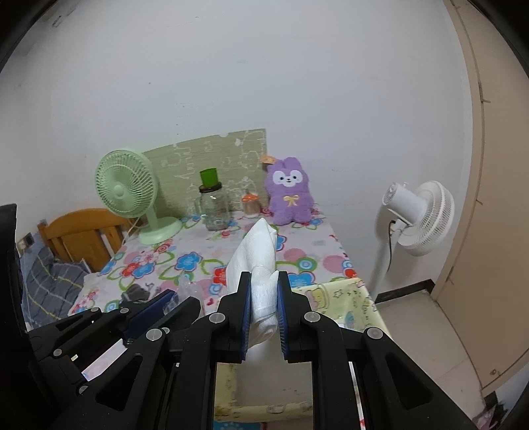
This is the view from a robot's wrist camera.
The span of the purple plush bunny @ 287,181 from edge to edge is 12.2 cm.
